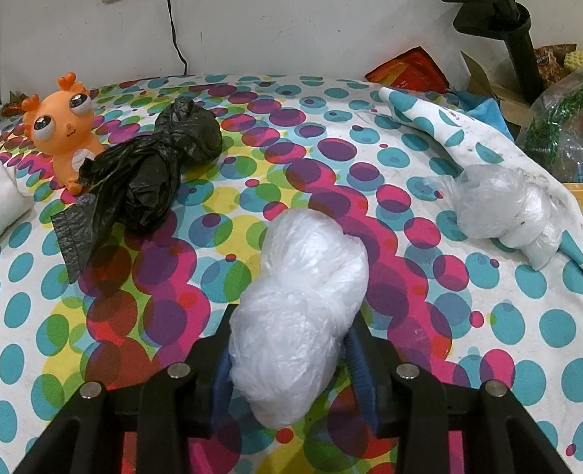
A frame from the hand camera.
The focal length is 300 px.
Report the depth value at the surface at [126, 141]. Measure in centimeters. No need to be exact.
~15 cm.
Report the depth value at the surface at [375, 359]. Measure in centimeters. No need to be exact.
~8 cm.
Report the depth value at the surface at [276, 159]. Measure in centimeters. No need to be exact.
~20 cm.
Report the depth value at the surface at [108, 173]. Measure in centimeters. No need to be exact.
~14 cm.
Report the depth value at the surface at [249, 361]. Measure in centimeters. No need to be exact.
~8 cm.
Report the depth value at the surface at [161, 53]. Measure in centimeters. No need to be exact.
~28 cm.
